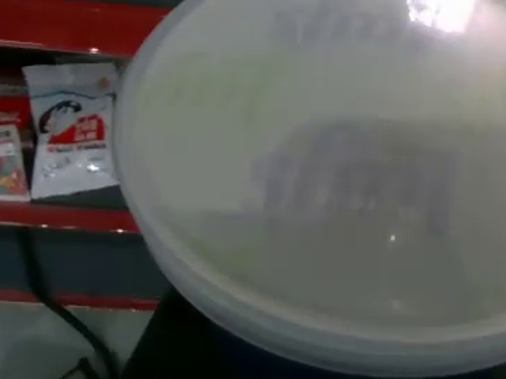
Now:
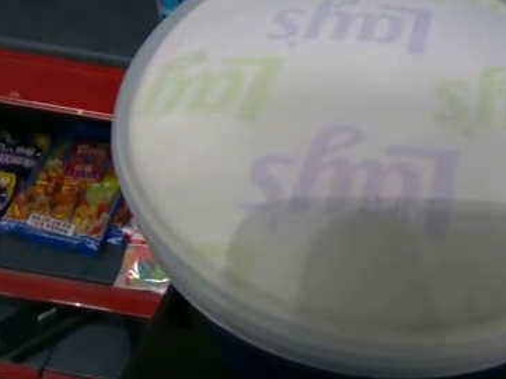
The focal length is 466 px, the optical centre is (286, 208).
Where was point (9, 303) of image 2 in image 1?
out of view
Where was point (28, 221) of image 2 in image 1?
out of view
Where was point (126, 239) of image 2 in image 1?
out of view
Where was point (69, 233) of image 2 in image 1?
out of view
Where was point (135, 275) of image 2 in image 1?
out of view
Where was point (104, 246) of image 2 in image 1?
out of view
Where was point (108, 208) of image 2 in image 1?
out of view
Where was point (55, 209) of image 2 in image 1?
out of view
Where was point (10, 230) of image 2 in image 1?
out of view
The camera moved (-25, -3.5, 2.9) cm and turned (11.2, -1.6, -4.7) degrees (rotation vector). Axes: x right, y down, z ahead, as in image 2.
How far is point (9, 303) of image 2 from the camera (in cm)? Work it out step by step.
Same point in image 1: out of view, so can't triangulate
Estimated depth ≈ 102.7 cm
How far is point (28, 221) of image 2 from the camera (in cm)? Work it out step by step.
Same point in image 1: out of view, so can't triangulate
Estimated depth ≈ 69.8 cm
